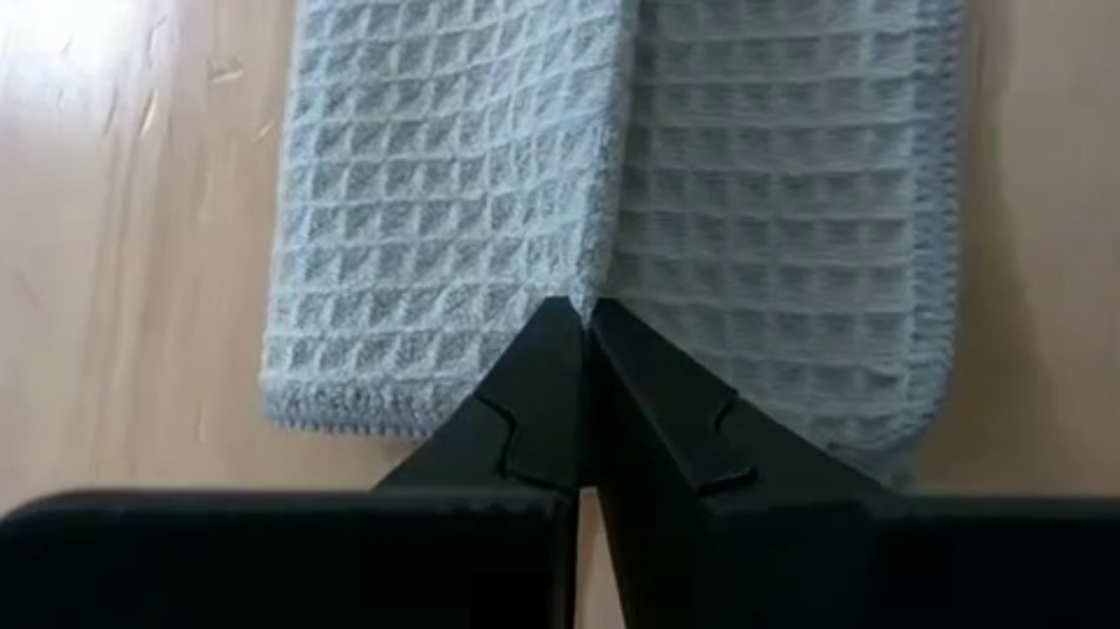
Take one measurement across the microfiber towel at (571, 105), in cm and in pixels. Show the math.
Real size ≈ 11.9 cm
Edge pixels: (291, 86), (955, 131)
Size in pixels = √((955 - 291)² + (131 - 86)²) = 666 px
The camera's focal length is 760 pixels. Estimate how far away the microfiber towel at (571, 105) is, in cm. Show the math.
Depth = focal length · real size / size in pixels = 760 · 11.9 / 666 = 13.6 cm
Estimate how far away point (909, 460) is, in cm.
11.5
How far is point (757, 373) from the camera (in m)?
0.120
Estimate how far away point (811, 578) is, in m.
0.043
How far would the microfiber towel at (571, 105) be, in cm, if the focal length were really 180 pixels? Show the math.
Depth = focal length · real size / size in pixels = 180 · 11.9 / 666 = 3.2 cm
